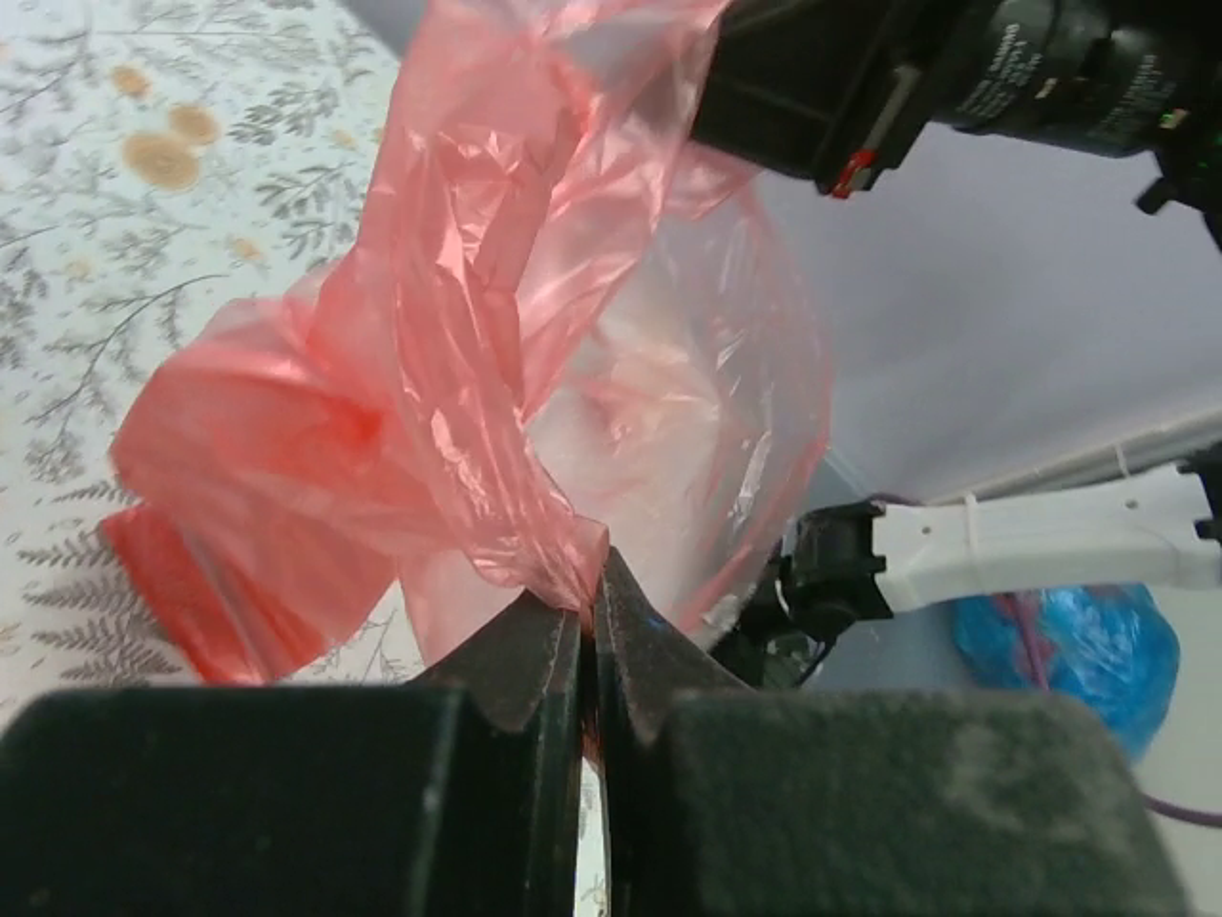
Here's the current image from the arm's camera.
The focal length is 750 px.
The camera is 407 mm above the table.
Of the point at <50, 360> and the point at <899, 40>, the point at <50, 360> is lower.
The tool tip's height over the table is 298 mm.
